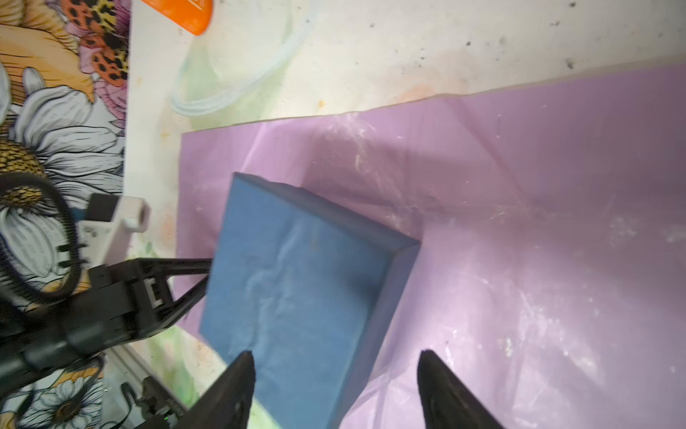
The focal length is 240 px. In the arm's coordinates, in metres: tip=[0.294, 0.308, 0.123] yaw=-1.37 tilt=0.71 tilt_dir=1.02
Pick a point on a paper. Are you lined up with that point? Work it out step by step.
Paper: at (538, 222)
Spot straight below the gripper: (369, 331)
Error right in the image ~ 0.078 m
Error up in the image ~ 0.052 m
Image right, in the arm's axes = (cos(yaw), sin(yaw)) = (cos(-1.37), sin(-1.37)) = (0.199, -0.980)
Image up, in the arm's axes = (-sin(yaw), cos(yaw)) = (0.980, 0.199)
Move = error right * image right + error up * image up = 0.078 * (0.199, -0.980) + 0.052 * (0.980, 0.199) = (0.066, -0.066) m
New position = tip + move = (0.294, 0.308) + (0.066, -0.066) = (0.360, 0.242) m
Length of the move = sqrt(0.066**2 + (-0.066)**2) = 0.093 m
Lined up (within 0.02 m)? 0.093 >= 0.02, so no
